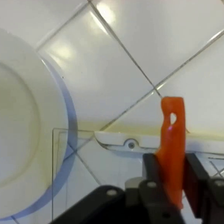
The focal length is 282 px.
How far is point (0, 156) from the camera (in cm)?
31.9
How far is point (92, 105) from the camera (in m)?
0.308
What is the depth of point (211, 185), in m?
0.127
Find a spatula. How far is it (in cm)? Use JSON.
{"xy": [174, 130], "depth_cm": 15.9}
